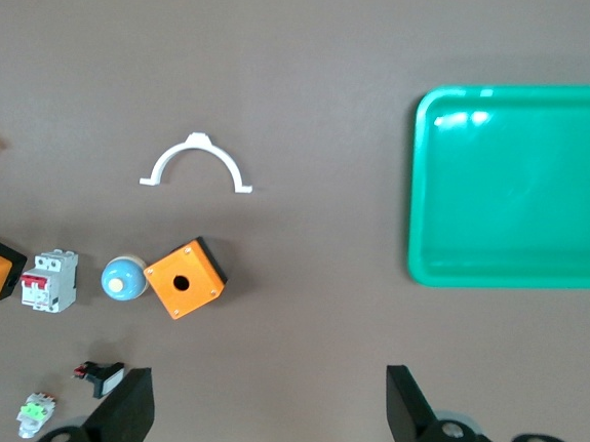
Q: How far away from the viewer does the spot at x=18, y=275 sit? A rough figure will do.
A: Approximately 0.58 m.
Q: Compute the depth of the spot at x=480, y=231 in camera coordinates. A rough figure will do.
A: Approximately 0.55 m.
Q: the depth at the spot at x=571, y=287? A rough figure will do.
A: Close to 0.54 m.
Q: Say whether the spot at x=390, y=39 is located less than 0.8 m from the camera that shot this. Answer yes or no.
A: Yes.
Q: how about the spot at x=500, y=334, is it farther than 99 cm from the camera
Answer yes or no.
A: No.
